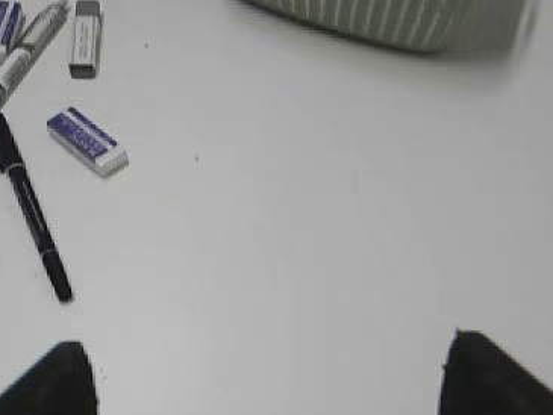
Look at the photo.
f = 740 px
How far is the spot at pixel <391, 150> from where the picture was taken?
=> The spot at pixel <391, 150> sits about 0.451 meters away.
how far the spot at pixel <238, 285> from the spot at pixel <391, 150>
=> They're about 0.134 meters apart.
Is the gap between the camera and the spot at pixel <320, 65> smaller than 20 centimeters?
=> No.
